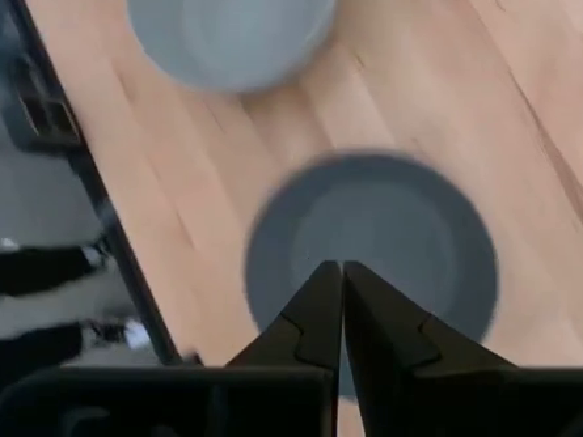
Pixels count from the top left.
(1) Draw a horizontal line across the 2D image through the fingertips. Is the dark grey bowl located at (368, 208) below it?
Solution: no
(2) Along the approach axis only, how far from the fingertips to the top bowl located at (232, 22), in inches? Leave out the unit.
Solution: 10.9
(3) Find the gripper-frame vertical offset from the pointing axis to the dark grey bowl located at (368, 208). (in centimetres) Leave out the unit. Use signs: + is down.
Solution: +5.5
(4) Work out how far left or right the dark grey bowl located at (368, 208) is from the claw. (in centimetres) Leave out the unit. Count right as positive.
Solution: +3.3
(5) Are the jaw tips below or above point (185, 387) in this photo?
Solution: above
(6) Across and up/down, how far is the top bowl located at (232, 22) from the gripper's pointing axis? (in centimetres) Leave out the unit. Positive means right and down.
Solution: -7.2, -7.3
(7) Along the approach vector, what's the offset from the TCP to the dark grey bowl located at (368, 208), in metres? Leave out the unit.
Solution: 0.190
